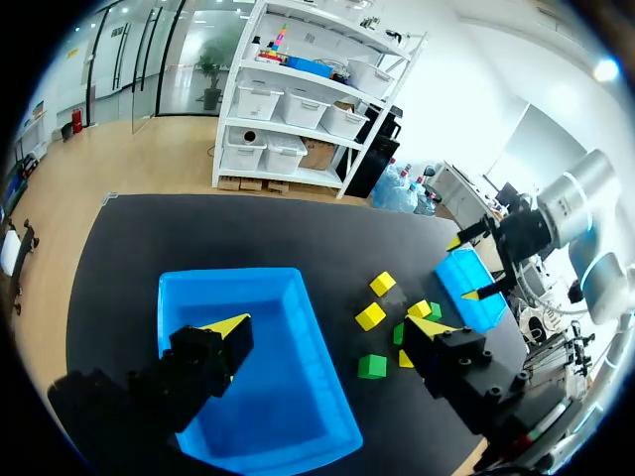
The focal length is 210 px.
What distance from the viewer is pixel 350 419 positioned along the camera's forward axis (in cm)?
15.2

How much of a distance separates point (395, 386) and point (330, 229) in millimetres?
327

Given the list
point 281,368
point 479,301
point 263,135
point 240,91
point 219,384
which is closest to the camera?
point 219,384

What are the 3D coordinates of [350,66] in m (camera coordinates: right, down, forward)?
(0.183, -1.353, 1.183)

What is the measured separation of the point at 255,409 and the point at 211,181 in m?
1.625

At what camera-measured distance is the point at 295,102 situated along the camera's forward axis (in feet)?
3.729

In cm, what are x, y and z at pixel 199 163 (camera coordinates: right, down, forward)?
(-111.7, -69.7, 149.8)

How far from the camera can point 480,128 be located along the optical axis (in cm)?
213.9

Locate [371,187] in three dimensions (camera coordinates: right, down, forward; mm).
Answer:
(454, -555, 2051)

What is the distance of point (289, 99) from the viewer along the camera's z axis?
1137mm

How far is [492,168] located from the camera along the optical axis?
2.459m

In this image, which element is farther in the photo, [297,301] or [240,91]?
[240,91]

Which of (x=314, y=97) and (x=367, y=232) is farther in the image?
(x=314, y=97)

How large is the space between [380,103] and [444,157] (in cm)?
181.5

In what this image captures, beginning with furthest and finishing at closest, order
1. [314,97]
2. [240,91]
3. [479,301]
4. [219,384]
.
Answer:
[314,97], [240,91], [479,301], [219,384]

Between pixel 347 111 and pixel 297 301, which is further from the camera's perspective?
pixel 347 111

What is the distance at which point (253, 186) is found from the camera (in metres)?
1.513

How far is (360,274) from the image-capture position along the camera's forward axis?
1.277 ft

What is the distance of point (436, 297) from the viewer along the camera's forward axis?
1.412 feet

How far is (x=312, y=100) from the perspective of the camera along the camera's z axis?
1148 millimetres

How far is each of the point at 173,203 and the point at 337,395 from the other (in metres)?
0.407

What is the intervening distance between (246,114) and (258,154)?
1.036 feet

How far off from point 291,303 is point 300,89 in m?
1.727
